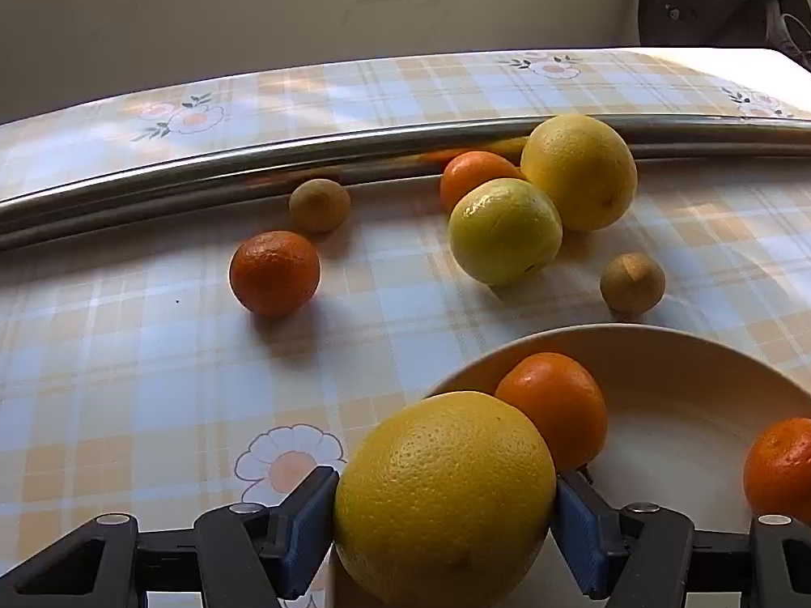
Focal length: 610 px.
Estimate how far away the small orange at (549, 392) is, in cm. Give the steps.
True size ≈ 3.9 cm
Edge pixels: (522, 360), (598, 451)
Size in the image = √((598 − 522)² + (451 − 360)²) = 119 px
Distance from the camera = focal length × true size ÷ size in the image = 610 × 3.9 ÷ 119 = 20.0 cm
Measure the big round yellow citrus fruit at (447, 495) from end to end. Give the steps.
True size ≈ 5.4 cm
Edge pixels: (392, 607), (496, 399)
Size in the image = √((496 − 392)² + (607 − 399)²) = 233 px
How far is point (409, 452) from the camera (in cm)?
12.9
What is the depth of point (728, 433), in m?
0.214
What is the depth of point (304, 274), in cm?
23.8
